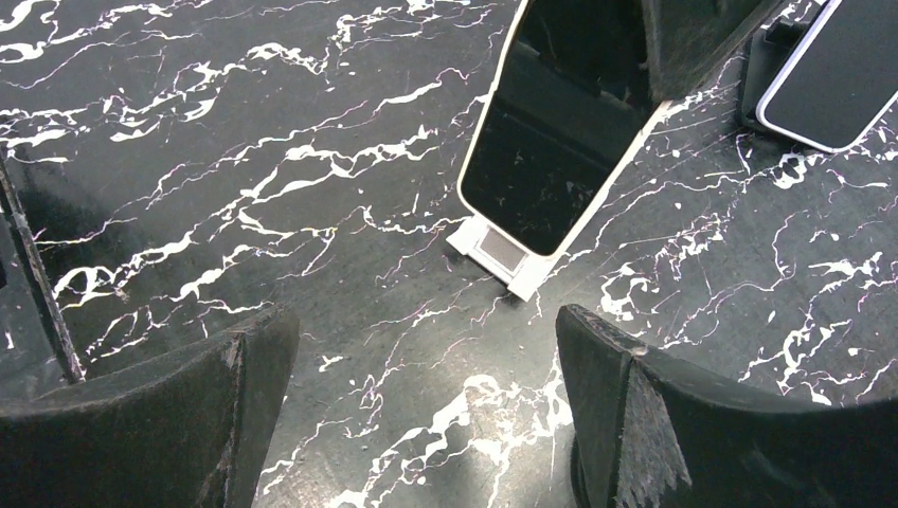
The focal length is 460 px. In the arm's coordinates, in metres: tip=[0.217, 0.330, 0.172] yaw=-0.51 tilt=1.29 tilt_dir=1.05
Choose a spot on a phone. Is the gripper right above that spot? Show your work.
Phone: at (830, 94)
Spot straight below the gripper: (422, 386)
Error right in the picture ≈ 0.295 m
Error up in the picture ≈ 0.197 m
Picture right, in the arm's axes = (cos(yaw), sin(yaw)) = (cos(-0.51), sin(-0.51)) = (0.873, -0.488)
Picture up, in the arm's axes = (-sin(yaw), cos(yaw)) = (0.488, 0.873)
Move = error right * picture right + error up * picture up = 0.295 * (0.873, -0.488) + 0.197 * (0.488, 0.873) = (0.354, 0.028) m
Target = tip + move = (0.217, 0.330) + (0.354, 0.028) = (0.571, 0.358) m
Distance to move = sqrt(0.354^2 + 0.028^2) = 0.355 m
Lined up (within 0.02 m)? 0.355 >= 0.02, so no
